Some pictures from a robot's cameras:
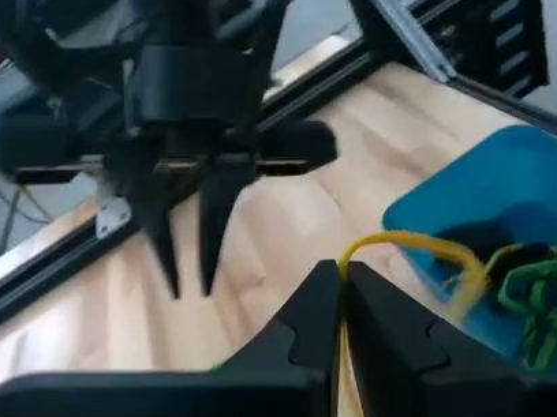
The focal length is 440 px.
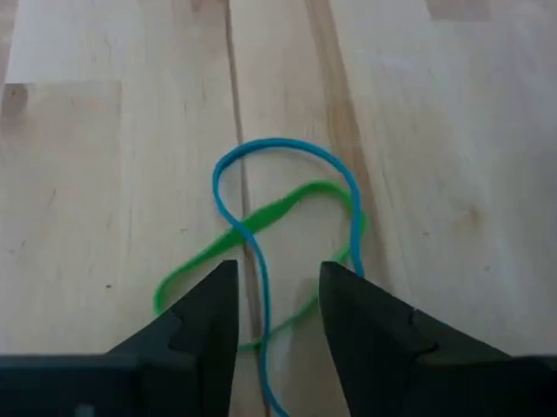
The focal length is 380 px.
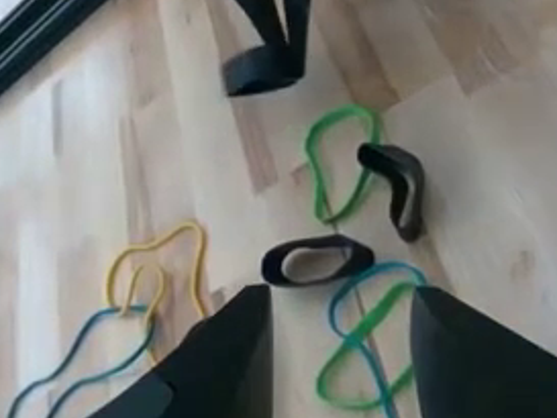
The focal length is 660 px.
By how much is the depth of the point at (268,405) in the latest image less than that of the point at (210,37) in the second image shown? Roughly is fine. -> 58mm
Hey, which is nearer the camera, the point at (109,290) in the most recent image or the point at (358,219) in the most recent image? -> the point at (358,219) in the most recent image
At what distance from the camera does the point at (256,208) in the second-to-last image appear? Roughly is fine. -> 128mm
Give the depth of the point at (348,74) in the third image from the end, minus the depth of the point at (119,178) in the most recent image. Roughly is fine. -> 93mm
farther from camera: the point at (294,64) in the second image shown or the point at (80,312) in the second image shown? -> the point at (294,64) in the second image shown
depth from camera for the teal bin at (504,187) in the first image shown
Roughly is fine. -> 330mm
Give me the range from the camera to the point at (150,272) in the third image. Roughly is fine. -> 420mm
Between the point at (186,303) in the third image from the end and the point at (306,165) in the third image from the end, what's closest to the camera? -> the point at (306,165) in the third image from the end
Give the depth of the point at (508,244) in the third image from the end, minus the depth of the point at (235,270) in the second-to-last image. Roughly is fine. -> 204mm
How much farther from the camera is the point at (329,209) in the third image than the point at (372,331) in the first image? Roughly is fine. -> 275mm
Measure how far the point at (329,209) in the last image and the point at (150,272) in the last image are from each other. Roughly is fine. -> 134mm
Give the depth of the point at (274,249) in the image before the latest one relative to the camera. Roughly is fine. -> 123mm
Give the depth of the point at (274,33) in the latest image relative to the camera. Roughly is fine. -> 352mm
